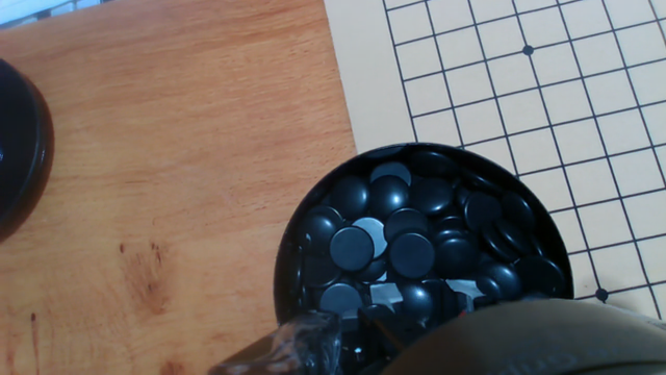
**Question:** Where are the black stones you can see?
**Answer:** The black stones are in the round black bowl.

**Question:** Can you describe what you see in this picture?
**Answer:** I see a round black bowl full of black Go stones on a wooden table, beside part of a board marked with a grid, with another dark round object at the left edge and part of my gripper at the bottom.

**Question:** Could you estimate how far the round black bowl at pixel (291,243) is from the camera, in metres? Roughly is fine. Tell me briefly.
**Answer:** 0.22 meters.

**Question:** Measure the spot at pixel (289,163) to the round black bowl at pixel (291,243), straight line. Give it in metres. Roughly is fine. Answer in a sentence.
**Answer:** It comes to 0.07 meters.

